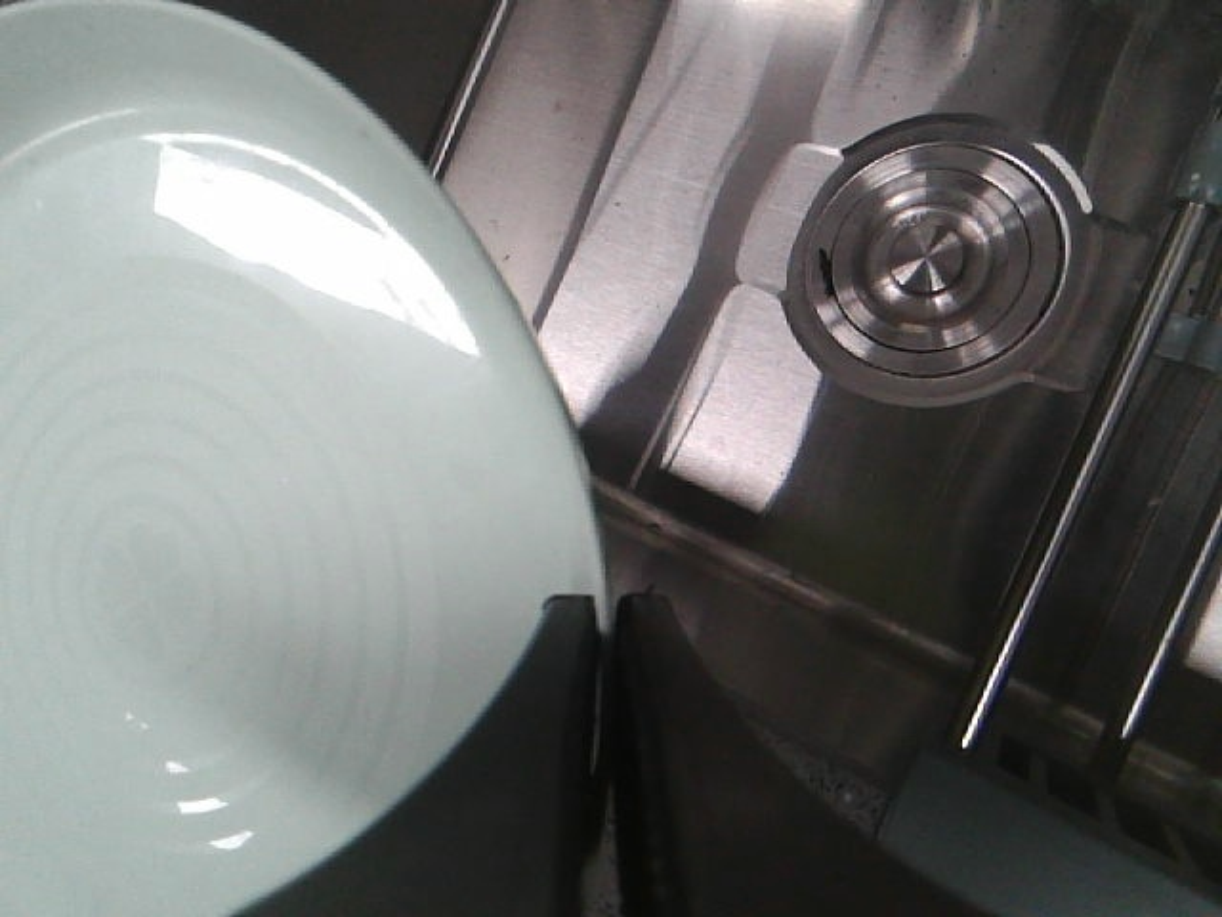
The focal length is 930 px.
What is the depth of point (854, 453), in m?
0.449
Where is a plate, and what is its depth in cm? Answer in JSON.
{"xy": [294, 501], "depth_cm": 14.5}
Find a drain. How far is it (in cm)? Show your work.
Pixel: (927, 266)
Opposite edges: (793, 255), (1061, 284)
Apparent size = √((1061 − 793)² + (284 − 255)²) = 270 px
Actual size ≈ 12.3 cm
Depth = focal length × actual size ÷ apparent size = 930 × 12.3 ÷ 270 = 42.4 cm
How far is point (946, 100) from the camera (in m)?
0.453
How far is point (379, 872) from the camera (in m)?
0.061
